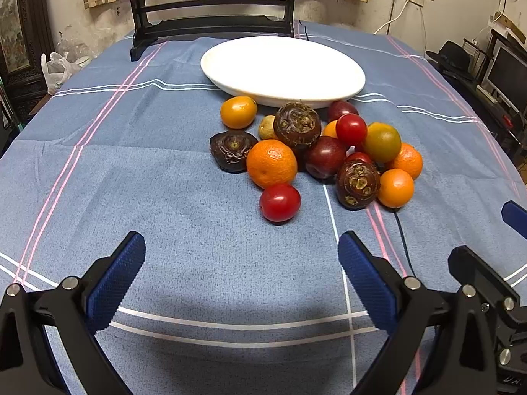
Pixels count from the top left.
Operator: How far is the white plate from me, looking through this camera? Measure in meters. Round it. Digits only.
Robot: 0.36
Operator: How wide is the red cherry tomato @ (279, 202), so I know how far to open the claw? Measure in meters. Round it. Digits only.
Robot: 0.03
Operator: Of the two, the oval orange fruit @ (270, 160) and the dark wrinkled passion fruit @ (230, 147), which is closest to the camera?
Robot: oval orange fruit
